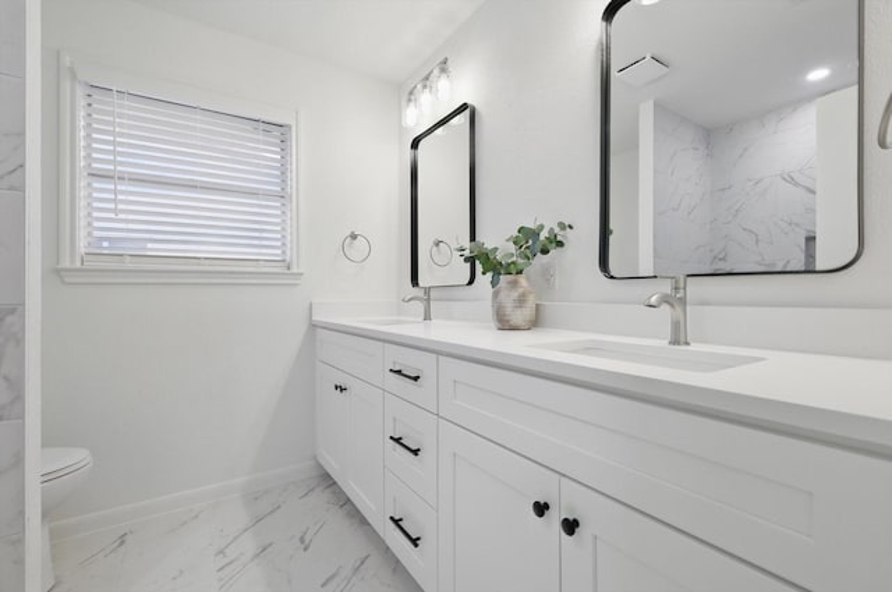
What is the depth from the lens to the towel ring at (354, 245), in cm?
247.9
